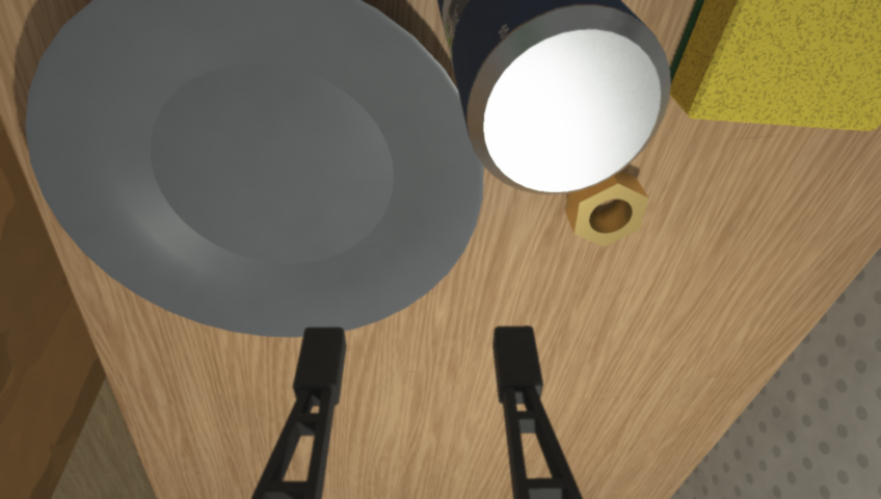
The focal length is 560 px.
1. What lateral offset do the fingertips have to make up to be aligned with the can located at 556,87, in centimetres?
right 3.4 cm
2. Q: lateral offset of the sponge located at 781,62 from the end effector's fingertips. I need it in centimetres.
right 15.7 cm
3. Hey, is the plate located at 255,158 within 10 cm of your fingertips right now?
no
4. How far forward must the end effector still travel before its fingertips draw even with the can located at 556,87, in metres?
about 0.053 m
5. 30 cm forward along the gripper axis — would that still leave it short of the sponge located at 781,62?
no
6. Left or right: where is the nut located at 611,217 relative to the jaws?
right
